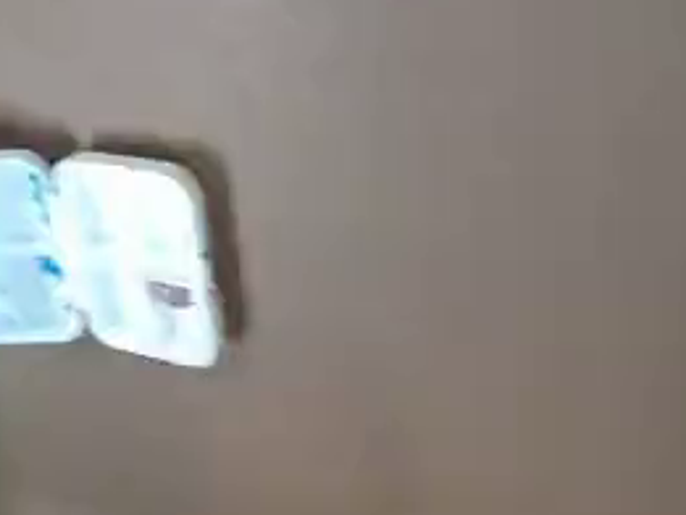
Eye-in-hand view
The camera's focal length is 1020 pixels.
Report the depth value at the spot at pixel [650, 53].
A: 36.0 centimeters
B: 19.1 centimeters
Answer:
A
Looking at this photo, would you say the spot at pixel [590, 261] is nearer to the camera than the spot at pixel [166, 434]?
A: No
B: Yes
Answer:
B
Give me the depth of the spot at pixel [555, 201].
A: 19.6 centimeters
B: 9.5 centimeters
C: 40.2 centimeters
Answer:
C
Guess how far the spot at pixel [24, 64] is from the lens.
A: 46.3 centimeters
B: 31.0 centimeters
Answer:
A
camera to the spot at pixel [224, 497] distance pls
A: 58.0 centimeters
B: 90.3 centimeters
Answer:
A
